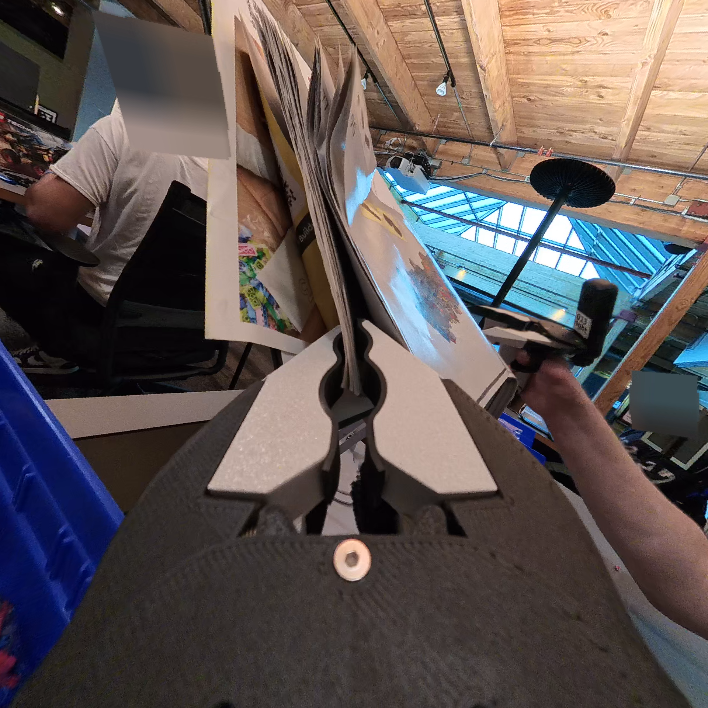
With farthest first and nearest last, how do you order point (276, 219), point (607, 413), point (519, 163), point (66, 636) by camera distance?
point (519, 163), point (607, 413), point (276, 219), point (66, 636)

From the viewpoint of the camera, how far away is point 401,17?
3.031 m

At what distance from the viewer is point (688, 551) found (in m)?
0.356

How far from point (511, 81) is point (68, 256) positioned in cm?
425.2

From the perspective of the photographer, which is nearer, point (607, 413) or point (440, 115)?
point (607, 413)

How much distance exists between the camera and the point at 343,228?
0.418 ft

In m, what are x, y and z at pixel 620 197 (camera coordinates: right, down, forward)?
(3.182, -1.867, 3.543)

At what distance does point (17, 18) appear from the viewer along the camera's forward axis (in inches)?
168.96

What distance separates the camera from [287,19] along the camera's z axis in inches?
140.56

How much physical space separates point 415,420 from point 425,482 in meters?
0.019

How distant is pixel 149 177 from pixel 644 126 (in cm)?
432.2

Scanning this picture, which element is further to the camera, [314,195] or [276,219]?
[276,219]

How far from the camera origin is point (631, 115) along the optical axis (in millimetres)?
2529

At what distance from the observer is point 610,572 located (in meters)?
0.507

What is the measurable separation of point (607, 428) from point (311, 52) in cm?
541.9

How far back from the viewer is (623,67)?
2.486 meters

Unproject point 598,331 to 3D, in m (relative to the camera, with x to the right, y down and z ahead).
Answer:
(0.339, -0.031, 0.411)
